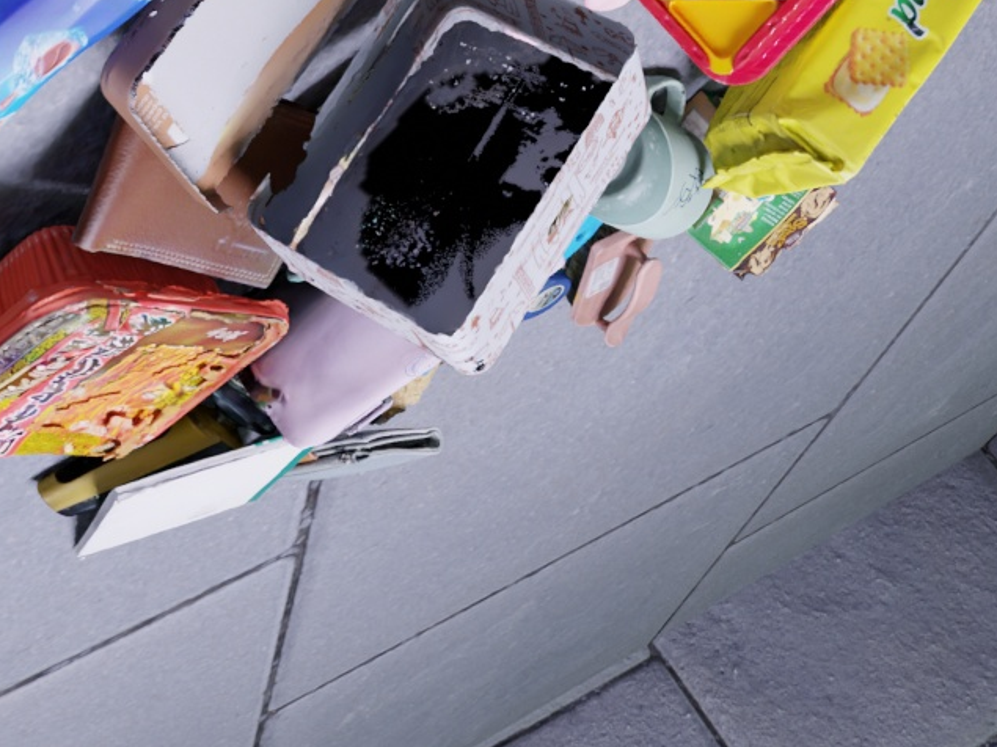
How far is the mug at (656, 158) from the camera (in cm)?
100.2
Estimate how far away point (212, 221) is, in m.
0.713
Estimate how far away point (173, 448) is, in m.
0.952
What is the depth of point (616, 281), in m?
1.129
